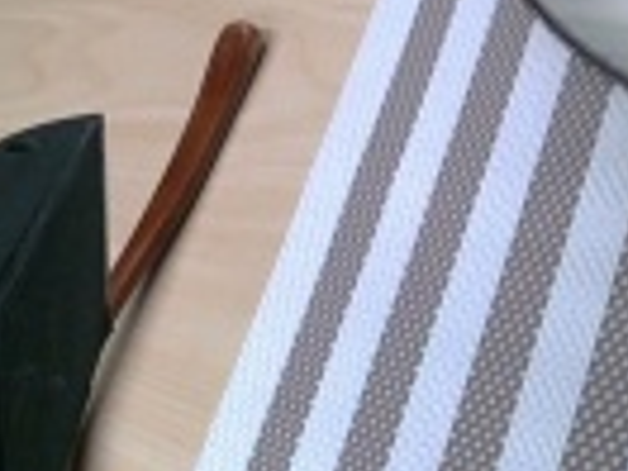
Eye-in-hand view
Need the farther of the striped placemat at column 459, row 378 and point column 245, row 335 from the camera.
The farther one is point column 245, row 335.
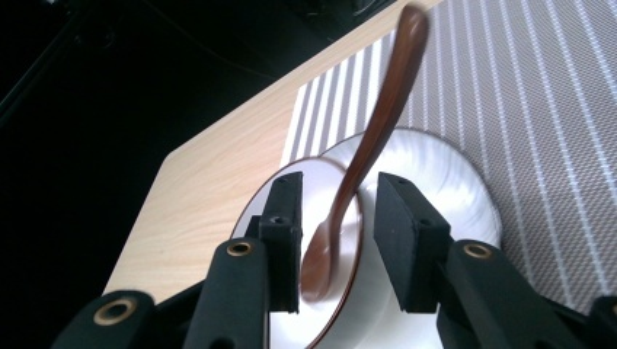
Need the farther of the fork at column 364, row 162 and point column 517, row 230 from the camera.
The farther one is point column 517, row 230.
